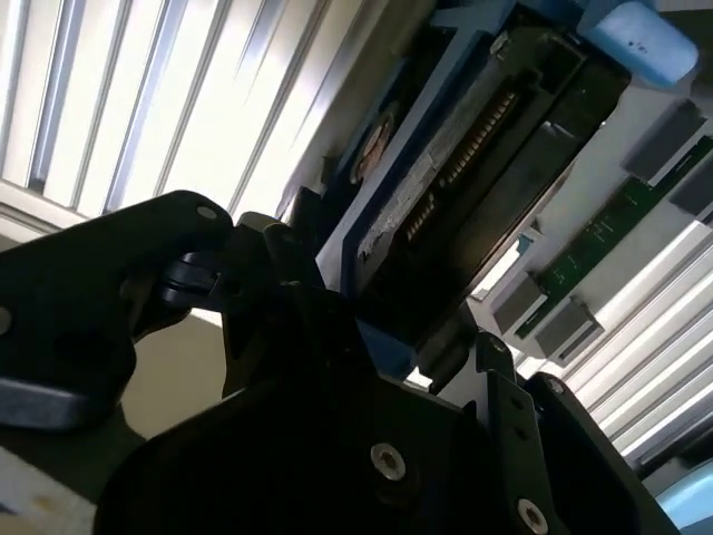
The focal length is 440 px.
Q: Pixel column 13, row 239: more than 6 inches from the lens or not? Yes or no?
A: yes
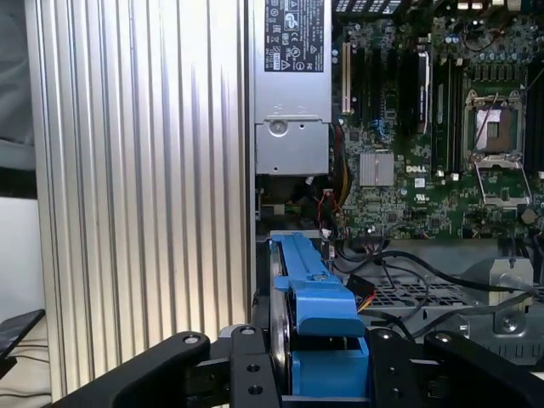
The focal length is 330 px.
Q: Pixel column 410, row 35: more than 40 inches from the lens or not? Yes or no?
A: no
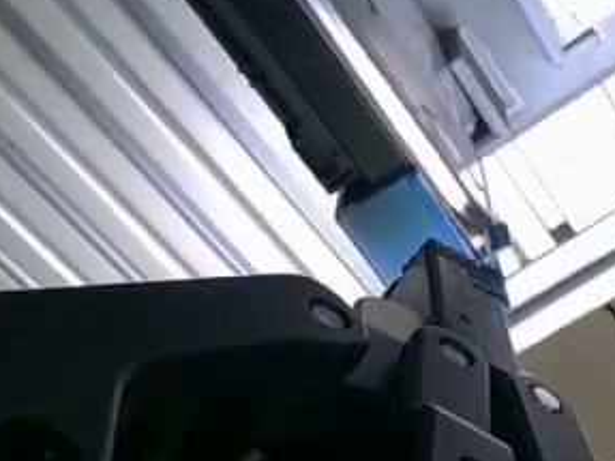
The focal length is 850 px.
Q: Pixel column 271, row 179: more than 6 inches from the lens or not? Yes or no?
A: yes
